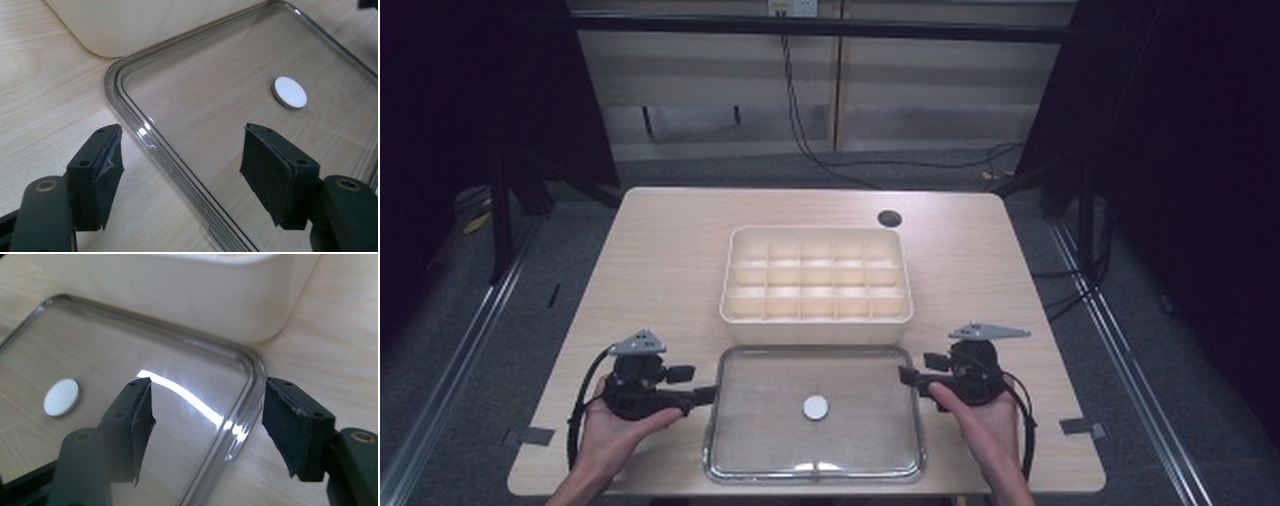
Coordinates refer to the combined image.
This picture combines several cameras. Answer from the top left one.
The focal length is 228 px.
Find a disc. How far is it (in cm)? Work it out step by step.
Position in the image: (290, 92)
Endpoints: (274, 81), (304, 105)
Size in the image = sqrt((304 - 274)^2 + (105 - 81)^2) = 38 px
Physical size ≈ 3.4 cm
Depth = focal length * physical size / size in the image = 228 * 3.4 / 38 = 20.4 cm
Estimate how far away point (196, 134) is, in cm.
16.7
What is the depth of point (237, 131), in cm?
18.0
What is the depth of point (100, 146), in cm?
8.0
